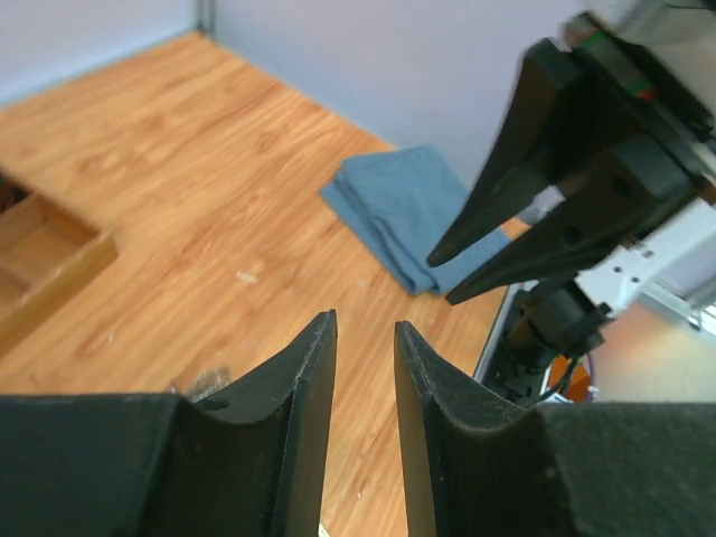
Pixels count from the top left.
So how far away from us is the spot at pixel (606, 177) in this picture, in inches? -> about 5.7 in
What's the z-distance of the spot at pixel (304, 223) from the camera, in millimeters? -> about 604 mm
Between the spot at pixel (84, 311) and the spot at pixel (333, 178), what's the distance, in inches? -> about 14.9 in
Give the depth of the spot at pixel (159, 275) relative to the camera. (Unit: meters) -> about 0.496 m
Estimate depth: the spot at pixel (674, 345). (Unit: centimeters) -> about 66.9 cm
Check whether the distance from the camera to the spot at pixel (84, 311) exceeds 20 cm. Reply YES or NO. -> YES
